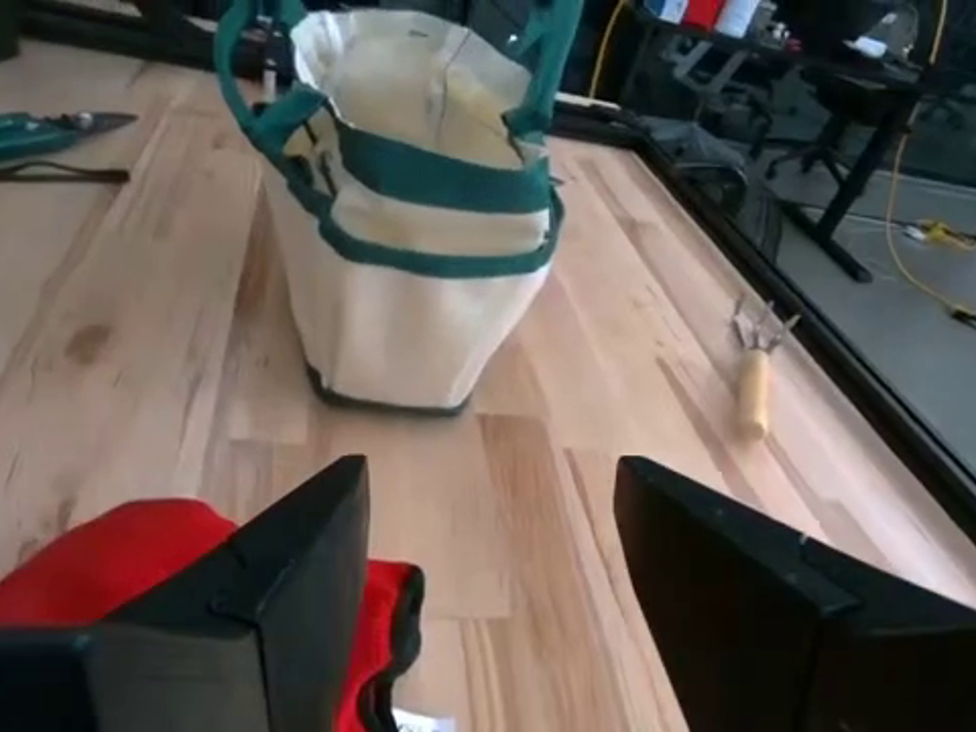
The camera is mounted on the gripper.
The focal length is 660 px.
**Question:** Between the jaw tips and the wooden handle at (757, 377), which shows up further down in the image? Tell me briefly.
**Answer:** The jaw tips are further down in the image.

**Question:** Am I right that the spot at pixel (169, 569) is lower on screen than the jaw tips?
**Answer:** Yes.

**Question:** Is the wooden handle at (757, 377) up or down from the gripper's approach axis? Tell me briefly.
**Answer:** Go down.

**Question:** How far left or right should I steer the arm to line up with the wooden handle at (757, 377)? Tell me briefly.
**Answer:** About 18.7 centimeters right.

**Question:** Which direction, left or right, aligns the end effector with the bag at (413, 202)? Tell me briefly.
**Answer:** left

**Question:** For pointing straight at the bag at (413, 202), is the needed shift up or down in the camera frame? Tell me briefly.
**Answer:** Up, toward the bag at (413, 202).

